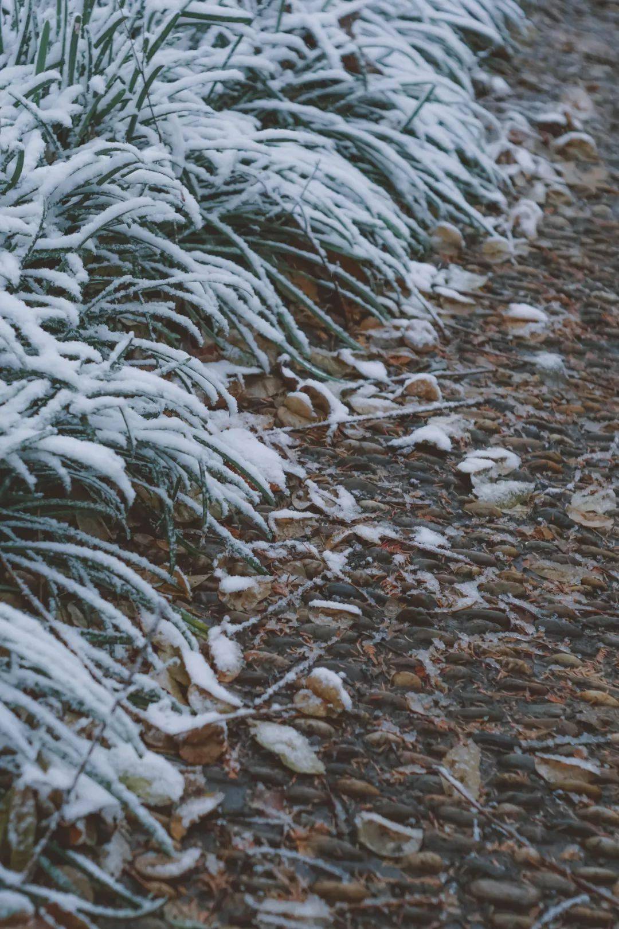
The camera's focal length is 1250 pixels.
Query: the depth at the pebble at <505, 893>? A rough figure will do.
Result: 94 centimetres.
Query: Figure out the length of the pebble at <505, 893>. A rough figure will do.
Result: 5 centimetres.
